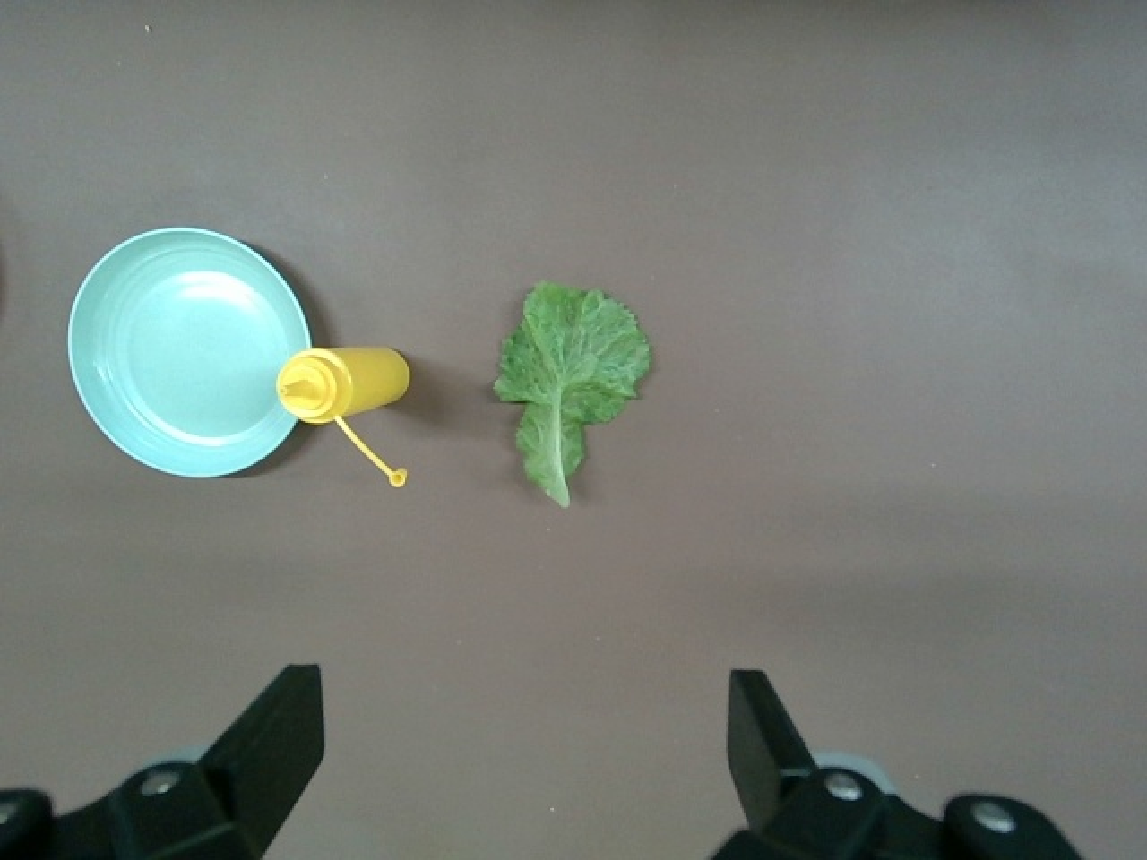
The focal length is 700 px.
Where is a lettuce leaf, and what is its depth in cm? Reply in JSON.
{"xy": [576, 359], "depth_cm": 54.6}
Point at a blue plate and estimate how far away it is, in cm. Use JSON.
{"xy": [185, 326], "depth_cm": 56.4}
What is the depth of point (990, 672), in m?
0.593
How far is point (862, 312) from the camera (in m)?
0.553
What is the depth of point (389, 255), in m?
0.558
